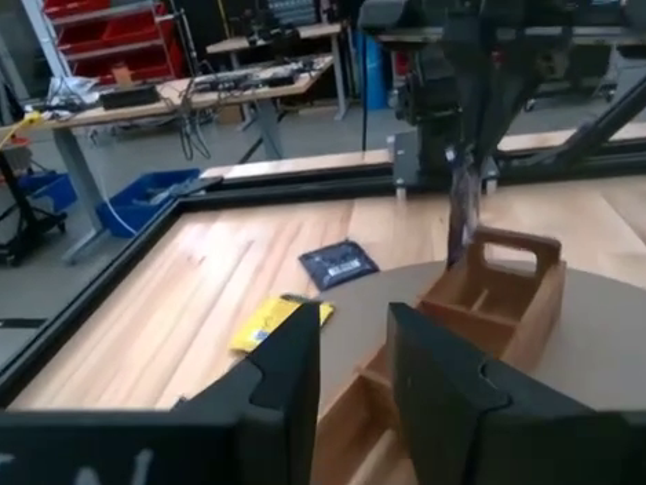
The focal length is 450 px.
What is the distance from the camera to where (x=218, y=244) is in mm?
537

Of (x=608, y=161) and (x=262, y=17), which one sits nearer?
(x=608, y=161)

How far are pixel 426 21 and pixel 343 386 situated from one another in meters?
0.232

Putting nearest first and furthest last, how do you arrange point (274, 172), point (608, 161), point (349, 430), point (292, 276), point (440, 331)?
point (440, 331) → point (349, 430) → point (292, 276) → point (608, 161) → point (274, 172)

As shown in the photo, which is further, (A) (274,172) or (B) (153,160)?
(B) (153,160)

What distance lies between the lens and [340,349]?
13.57 inches

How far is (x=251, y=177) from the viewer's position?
67.4 cm

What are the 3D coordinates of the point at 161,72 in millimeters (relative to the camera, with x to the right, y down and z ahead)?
(-1492, -1570, 4095)

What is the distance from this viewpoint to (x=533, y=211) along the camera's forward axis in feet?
1.593

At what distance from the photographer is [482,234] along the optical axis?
34.0 cm

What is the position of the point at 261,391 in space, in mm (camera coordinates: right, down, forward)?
(-9, 21, 63)

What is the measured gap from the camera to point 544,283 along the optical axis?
0.985 feet

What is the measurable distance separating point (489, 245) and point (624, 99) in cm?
28.1

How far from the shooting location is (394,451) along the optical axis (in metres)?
0.254

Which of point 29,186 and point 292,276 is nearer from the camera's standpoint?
point 292,276

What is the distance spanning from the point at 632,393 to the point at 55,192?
11.160 feet

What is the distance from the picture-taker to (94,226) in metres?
2.679

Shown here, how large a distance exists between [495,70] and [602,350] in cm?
20.0

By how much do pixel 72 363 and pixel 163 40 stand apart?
4.218m

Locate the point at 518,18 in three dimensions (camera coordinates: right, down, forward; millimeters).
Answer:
(110, -126, 253)

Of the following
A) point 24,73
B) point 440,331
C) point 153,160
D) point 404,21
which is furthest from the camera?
point 24,73

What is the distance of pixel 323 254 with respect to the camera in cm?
47.3

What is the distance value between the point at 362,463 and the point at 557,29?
26.5 centimetres
